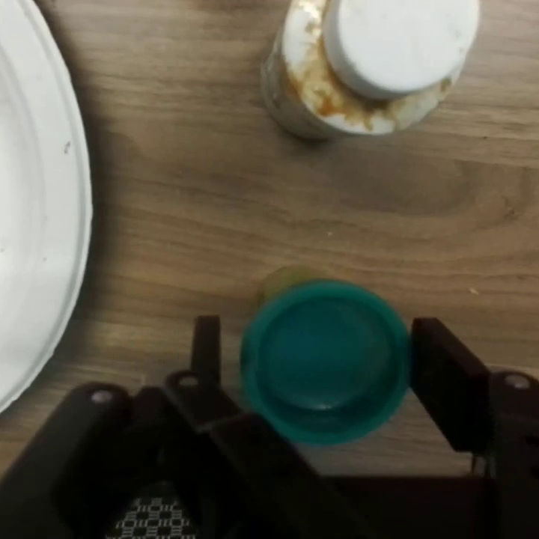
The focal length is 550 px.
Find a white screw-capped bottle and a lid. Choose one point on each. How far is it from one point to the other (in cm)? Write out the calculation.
White screw-capped bottle: at (369, 55), depth ~ 10.2 cm
Lid: at (399, 42), depth ~ 10.2 cm
Difference in the image plane ~ 0.6 cm
Depth difference = 10.2 - 10.2 = 0.0 cm
Total distance = sqrt(difference in the image plane**2 + depth difference**2) = sqrt(0.6**2 + 0.0**2) = 0.6 cm
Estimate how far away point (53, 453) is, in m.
0.097
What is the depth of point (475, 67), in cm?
19.3
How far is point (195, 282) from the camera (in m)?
0.212
